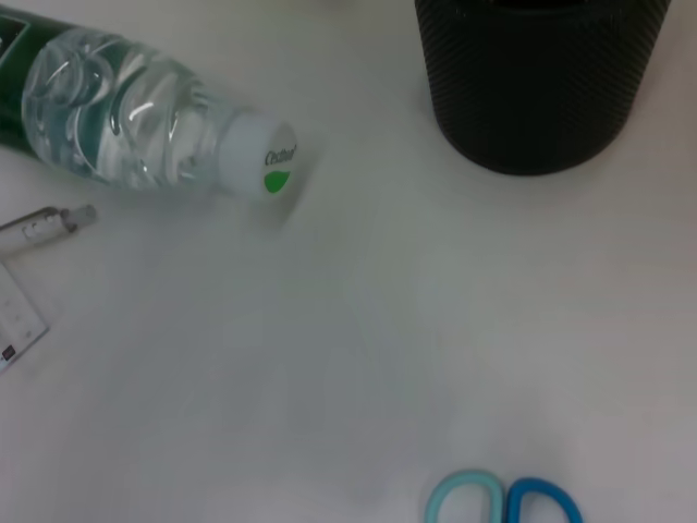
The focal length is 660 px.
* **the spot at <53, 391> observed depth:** 27.3 centimeters
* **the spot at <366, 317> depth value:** 25.6 centimeters
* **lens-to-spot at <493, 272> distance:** 25.1 centimeters
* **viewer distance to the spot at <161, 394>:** 26.4 centimeters
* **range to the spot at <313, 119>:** 28.7 centimeters
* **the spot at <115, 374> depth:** 27.1 centimeters
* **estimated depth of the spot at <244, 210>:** 28.0 centimeters
